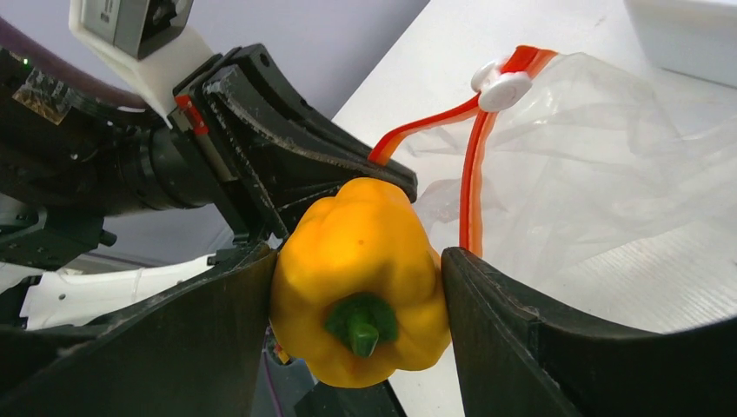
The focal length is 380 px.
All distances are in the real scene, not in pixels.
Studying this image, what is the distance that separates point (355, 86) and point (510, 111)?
313mm

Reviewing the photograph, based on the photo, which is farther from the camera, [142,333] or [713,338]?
[142,333]

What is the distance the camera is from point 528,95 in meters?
0.419

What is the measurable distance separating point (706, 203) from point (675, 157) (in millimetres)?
45

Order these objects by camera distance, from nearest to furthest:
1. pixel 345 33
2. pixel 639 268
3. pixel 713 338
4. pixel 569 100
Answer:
pixel 713 338, pixel 639 268, pixel 569 100, pixel 345 33

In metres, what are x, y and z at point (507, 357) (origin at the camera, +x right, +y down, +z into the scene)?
(0.030, 0.032, 0.079)

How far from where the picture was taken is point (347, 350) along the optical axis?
0.133 m

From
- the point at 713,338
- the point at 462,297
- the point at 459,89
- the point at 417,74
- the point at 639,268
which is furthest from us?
the point at 417,74

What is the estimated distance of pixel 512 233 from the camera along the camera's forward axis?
1.248 feet

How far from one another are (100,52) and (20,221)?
0.442ft

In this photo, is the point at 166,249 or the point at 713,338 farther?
the point at 166,249

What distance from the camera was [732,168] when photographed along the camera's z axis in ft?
0.940

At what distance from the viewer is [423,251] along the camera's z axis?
0.134 metres

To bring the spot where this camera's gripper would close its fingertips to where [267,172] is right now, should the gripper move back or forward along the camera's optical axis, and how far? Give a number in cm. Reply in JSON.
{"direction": "forward", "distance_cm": 5.4}

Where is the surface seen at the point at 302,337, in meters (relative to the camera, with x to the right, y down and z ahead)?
(-0.021, 0.045, 0.129)

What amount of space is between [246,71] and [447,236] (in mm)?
293

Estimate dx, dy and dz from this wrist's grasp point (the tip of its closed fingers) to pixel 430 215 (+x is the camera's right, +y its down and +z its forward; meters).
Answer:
(0.078, -0.009, 0.289)

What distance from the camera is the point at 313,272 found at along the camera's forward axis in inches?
4.86

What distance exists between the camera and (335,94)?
654mm

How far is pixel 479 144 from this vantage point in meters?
0.191

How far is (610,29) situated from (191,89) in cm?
41.6

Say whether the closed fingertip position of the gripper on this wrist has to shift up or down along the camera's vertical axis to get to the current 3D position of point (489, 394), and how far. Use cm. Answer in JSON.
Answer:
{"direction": "down", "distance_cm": 2.7}

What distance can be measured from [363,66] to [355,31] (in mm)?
59

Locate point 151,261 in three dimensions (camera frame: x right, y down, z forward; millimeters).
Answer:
(-412, 104, 718)

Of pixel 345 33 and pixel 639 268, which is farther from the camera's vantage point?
pixel 345 33

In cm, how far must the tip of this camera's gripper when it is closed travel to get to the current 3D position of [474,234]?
7.6

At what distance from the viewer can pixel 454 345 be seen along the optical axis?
124 millimetres
